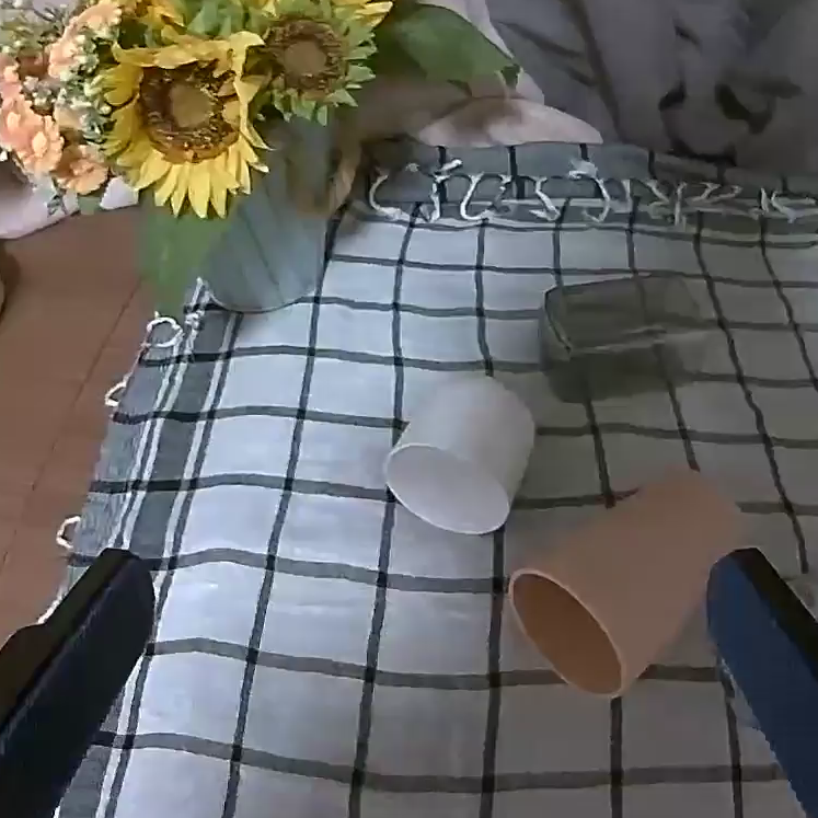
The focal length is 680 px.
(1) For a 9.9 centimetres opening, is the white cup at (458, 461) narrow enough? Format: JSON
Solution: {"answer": true}
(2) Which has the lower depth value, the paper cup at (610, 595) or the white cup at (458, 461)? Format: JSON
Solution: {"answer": "paper cup"}
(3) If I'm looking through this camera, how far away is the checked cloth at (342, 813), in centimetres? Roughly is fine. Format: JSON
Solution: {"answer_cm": 26}
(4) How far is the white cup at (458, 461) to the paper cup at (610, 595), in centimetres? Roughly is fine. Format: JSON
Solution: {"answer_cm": 10}
